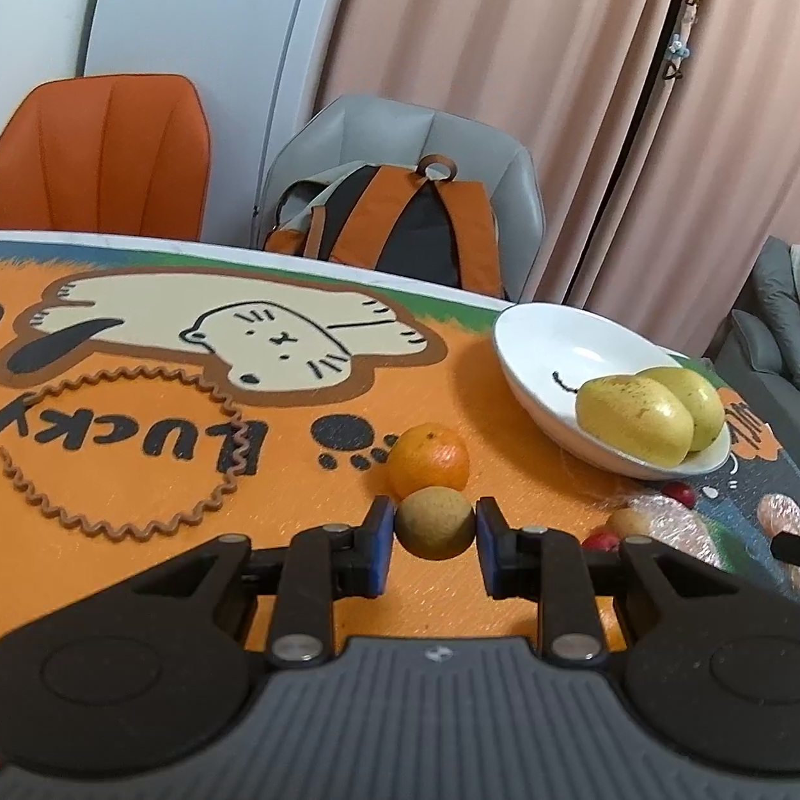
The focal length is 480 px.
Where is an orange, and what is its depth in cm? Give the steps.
Pixel: (429, 454)
Edges: (388, 465), (467, 453)
Size in pixels = √((467 - 388)² + (465 - 453)²) = 80 px
Real size ≈ 3.9 cm
Distance = focal length × real size / size in pixels = 480 × 3.9 / 80 = 23.4 cm
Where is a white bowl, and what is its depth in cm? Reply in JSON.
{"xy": [543, 342], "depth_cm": 38.5}
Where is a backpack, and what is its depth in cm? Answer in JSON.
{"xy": [386, 218], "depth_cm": 65.7}
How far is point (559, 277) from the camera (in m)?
1.602
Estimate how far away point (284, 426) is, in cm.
25.7
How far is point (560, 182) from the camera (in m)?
1.406
